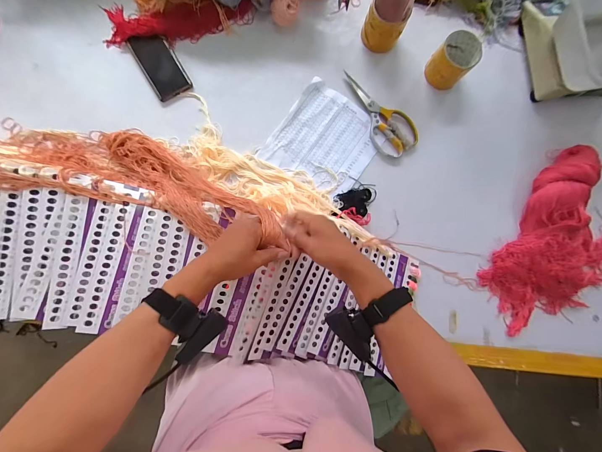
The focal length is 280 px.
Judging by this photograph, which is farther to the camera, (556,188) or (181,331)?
(556,188)

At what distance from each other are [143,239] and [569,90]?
0.901m

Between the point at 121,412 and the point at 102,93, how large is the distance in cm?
60.4

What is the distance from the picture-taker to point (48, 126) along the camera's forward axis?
56.9 centimetres

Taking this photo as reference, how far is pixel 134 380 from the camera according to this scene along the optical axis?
27.3 centimetres

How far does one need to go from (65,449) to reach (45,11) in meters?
0.805

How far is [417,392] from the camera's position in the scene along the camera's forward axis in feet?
1.026

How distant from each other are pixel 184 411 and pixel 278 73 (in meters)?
0.649

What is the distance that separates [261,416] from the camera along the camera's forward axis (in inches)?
12.20

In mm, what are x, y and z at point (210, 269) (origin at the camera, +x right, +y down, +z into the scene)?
(-112, 54, 342)

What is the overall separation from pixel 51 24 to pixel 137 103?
9.62 inches

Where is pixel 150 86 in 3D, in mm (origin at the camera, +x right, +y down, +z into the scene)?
(-315, -293, 581)

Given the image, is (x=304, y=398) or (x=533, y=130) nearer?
(x=304, y=398)

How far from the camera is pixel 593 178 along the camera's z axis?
0.584 metres

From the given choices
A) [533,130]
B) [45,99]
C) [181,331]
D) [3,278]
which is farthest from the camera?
[533,130]

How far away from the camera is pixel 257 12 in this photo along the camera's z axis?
23.82 inches

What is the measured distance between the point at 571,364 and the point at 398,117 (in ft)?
2.152

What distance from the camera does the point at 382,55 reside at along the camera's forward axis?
2.076ft

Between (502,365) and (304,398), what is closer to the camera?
(304,398)

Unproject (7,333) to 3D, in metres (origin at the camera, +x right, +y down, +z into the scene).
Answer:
(-1.197, 0.437, 1.129)

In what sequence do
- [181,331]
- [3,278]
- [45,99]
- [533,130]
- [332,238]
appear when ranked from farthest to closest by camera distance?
[533,130]
[45,99]
[3,278]
[332,238]
[181,331]

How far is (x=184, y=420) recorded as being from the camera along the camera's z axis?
332mm

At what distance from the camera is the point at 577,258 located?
1.974 feet
